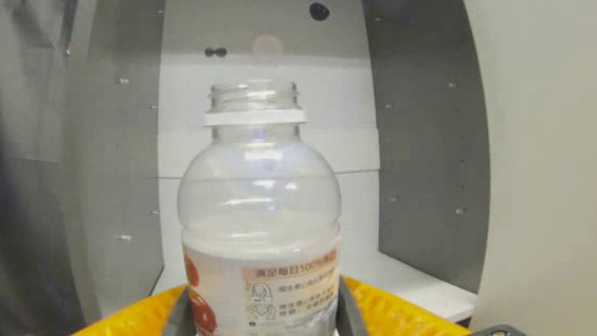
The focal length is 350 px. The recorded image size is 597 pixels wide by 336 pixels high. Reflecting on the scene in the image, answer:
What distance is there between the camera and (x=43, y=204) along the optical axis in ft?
2.446

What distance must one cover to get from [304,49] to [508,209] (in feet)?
1.424

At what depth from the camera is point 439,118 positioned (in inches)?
16.07

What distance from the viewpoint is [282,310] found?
10.5cm

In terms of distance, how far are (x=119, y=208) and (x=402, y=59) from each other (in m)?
0.441

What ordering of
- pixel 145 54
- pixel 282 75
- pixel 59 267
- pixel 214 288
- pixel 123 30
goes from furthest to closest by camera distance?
pixel 59 267 > pixel 282 75 > pixel 145 54 > pixel 123 30 > pixel 214 288

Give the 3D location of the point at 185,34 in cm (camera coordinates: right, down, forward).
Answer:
(-18.8, -25.0, 50.2)

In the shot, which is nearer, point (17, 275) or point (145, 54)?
point (145, 54)

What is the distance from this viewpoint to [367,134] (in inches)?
22.81

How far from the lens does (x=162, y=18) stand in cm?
46.9

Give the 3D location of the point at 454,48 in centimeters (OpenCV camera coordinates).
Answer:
(19.2, -15.1, 35.2)

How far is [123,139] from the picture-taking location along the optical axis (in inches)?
11.69

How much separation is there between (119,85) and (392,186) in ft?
1.433

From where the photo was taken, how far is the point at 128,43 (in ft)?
0.970

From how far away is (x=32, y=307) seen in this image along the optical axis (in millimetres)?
710

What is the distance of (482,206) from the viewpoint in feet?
1.104

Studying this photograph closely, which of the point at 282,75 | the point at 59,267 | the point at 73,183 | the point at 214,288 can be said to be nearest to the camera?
the point at 214,288

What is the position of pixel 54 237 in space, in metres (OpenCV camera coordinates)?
(-0.655, 0.259, 0.751)

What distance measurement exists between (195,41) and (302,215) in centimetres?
50.0

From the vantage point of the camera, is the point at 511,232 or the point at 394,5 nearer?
the point at 511,232

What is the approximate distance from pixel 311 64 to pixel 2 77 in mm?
972

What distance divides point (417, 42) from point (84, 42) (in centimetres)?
41.4

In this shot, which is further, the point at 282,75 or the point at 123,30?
the point at 282,75
